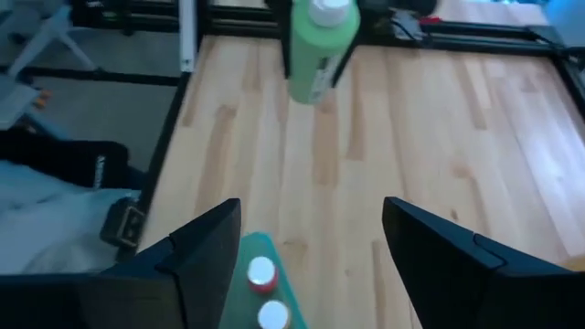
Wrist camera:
Query: With respect to the gripper, is the green bottle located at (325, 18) located on the left or on the right? Format: JSON
Result: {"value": "right"}
Query: If the end effector travels 200 mm straight along where it's pointed, does it stop short of the green bottle? Format: JSON
Result: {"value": false}
Query: Determine the displacement, expressed in the gripper frame, that brings the fingertips to the white cap located at (272, 314). (Unit: millimeters) No need to be exact. Format: JSON Use signs: + is left and down and forward.
Result: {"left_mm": 28, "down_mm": 176, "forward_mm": 113}
Query: vertical distance from gripper axis to the green bottle (tool frame) (millimeters)? No need to be exact. Format: JSON Count down as positive.
Result: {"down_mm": -76}
